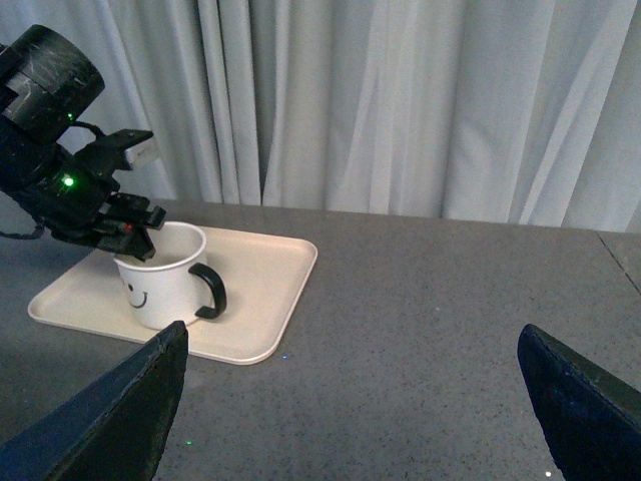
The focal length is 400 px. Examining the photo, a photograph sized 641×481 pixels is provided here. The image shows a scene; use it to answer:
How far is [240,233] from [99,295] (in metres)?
0.20

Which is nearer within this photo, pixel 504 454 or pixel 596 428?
pixel 596 428

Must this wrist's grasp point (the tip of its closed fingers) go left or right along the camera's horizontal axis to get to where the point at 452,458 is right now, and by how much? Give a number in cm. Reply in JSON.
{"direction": "right", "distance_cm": 9.7}

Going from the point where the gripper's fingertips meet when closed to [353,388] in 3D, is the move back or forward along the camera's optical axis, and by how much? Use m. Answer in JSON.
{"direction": "forward", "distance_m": 0.275}

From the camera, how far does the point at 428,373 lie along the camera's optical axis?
0.39m

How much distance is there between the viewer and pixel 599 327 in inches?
17.26

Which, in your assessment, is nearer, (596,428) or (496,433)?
(596,428)

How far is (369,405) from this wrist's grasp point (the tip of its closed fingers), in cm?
28.8

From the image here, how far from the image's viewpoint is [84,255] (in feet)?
1.91

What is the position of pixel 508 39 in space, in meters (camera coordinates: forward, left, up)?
(0.469, -0.223, 0.244)

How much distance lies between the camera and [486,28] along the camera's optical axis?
47.6 centimetres

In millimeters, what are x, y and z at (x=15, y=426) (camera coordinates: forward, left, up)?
(349, 269, -160)

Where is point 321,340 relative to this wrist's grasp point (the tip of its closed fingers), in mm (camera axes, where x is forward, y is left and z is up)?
(328, 8, -79)

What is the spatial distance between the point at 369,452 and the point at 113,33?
0.63 metres

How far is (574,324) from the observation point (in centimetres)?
44.3

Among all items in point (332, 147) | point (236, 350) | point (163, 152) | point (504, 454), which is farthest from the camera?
point (163, 152)

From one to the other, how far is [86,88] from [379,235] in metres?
0.42

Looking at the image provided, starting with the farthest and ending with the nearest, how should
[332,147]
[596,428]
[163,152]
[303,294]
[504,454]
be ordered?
[163,152] > [332,147] > [303,294] > [504,454] > [596,428]

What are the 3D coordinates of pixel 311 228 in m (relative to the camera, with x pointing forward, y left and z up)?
(0.634, 0.014, 0.026)

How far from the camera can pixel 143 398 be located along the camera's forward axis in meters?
0.08

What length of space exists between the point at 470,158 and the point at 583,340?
28.0 centimetres

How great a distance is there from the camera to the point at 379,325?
44.6 cm

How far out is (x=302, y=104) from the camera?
1.949ft

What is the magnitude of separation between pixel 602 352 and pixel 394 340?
0.700ft

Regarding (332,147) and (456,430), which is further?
(332,147)

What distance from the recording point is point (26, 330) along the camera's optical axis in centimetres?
44.9

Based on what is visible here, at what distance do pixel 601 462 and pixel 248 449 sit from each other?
0.998 ft
